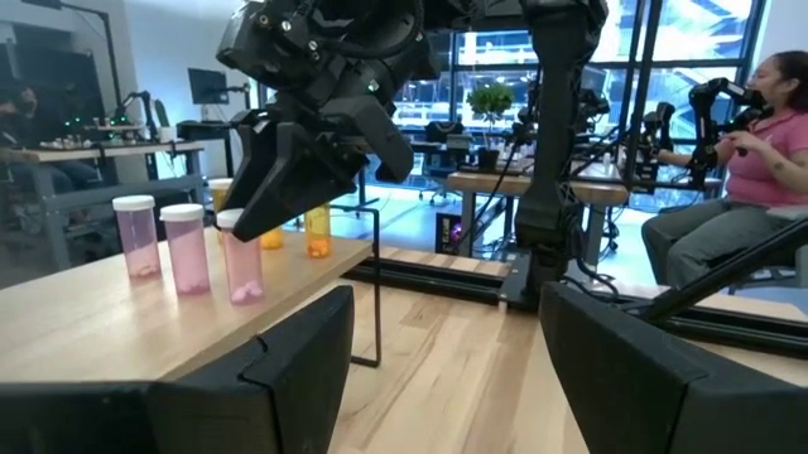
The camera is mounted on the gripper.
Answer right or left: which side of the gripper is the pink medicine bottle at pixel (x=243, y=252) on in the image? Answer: left
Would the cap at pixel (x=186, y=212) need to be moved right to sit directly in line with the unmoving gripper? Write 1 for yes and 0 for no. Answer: 1
